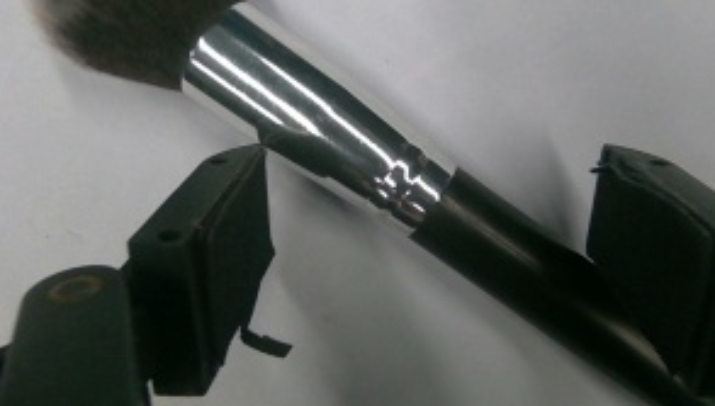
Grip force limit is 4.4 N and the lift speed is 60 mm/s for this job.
Operator: how far apart the brush at pixel column 361, row 164 and the surface at column 117, row 149
Tell me briefly.
Robot: 54 mm or so.
Operator: Please give distance of the surface at column 708, row 258 from the surface at column 375, row 178. Answer in a sentence.
Robot: The distance is about 55 mm.
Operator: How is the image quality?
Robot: The image is slightly soft and grainy, with bright glare on the shiny metal.
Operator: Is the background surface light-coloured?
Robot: Yes, it's pale grey.
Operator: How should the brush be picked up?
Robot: Grip it by the firm handle and avoid squashing the soft bristles.
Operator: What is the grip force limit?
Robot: 4.4 N
